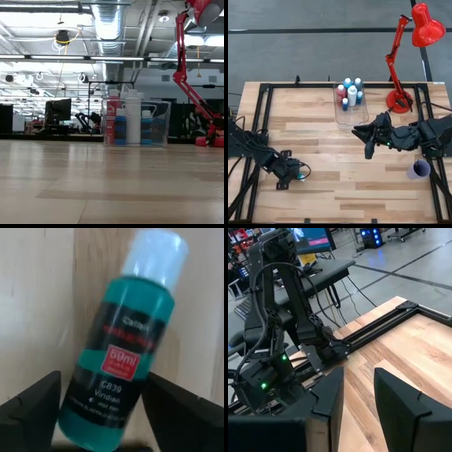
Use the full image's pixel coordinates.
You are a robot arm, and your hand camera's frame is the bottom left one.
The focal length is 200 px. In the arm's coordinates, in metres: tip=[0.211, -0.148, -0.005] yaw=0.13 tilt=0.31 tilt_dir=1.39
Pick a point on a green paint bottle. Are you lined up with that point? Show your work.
Green paint bottle: at (125, 352)
Where the gripper would land: (105, 377)
Offset right in the picture ≈ 0.002 m
Offset up in the picture ≈ 0.017 m
Picture right, in the arm's axes = (cos(yaw), sin(yaw)) = (cos(0.13), sin(0.13)) = (0.992, 0.130)
Picture up, in the arm's axes = (-sin(yaw), cos(yaw)) = (-0.130, 0.992)
Move = offset right · picture right + offset up · picture up = 0.002 · (0.992, 0.130) + 0.017 · (-0.130, 0.992) = (0.000, 0.017) m
Goal = tip + move = (0.211, -0.148) + (0.000, 0.017) = (0.211, -0.131) m
Distance to move = √(0.000² + 0.017²) = 0.017 m
Lined up (within 0.02 m)? 0.017 < 0.02, so yes
